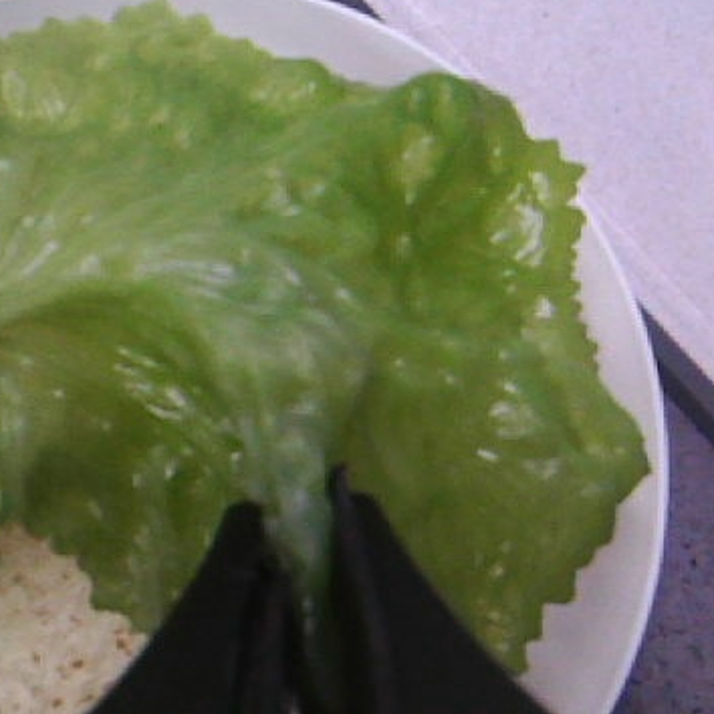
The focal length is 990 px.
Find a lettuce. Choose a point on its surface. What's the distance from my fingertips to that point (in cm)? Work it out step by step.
Where the fingertips would meet: pixel (311, 578), depth ≈ 11.7 cm
Lettuce: pixel (196, 269), depth ≈ 12.6 cm
Ahead = object depth − fingertip depth = 12.6 − 11.7 = 0.9 cm
Right of the fingertips ≈ -1.4 cm
Down from the fingertips ≈ -3.7 cm
Distance = √(ahead² + right² + down²) = √(0.9² + (-1.4)² + (-3.7)²) = 4.1 cm
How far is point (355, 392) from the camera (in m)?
0.123
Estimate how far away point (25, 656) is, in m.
0.162
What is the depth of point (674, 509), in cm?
20.9
